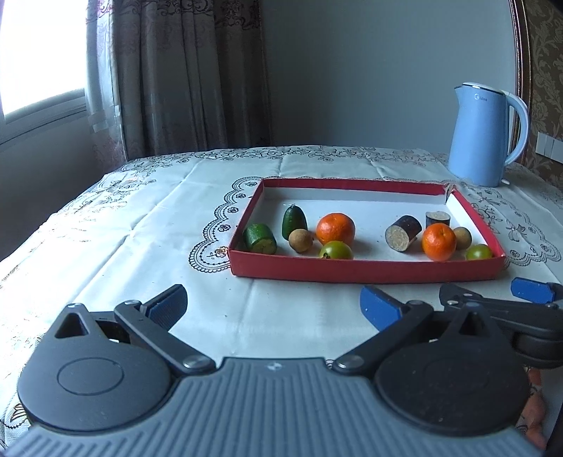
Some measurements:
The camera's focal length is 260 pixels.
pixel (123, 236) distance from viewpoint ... 34.2 centimeters
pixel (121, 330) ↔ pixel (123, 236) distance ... 30.8 centimeters
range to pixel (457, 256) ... 26.4 centimeters
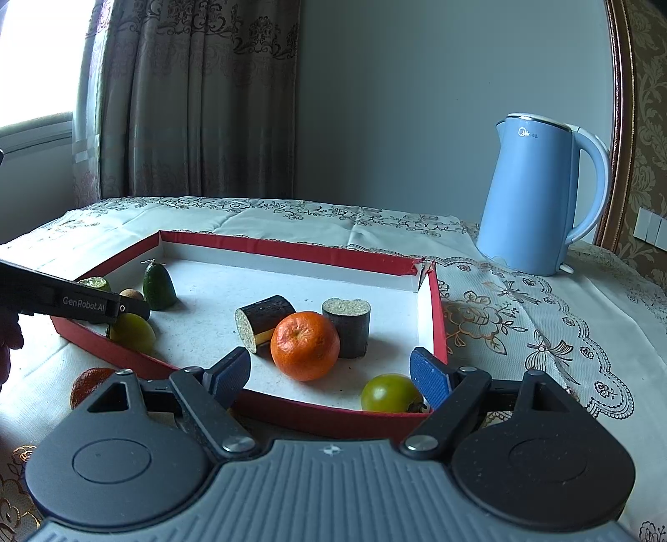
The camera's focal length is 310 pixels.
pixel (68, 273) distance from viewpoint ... 29.6 centimeters
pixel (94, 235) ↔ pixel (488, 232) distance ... 64.8 centimeters
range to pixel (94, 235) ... 41.8 centimeters
